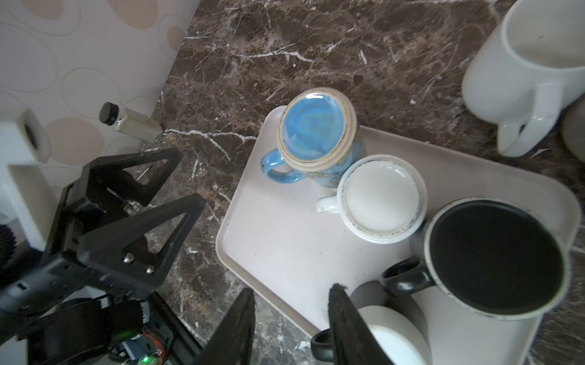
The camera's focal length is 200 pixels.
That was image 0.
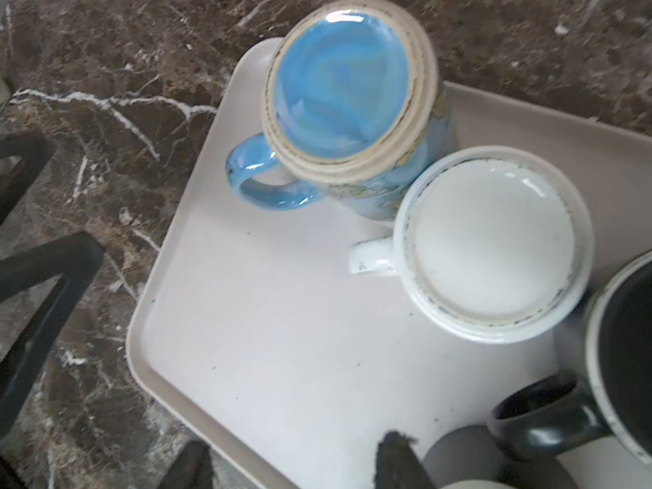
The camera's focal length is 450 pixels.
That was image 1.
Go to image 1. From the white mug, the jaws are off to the left as seen in the photo.
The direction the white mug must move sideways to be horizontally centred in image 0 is left.
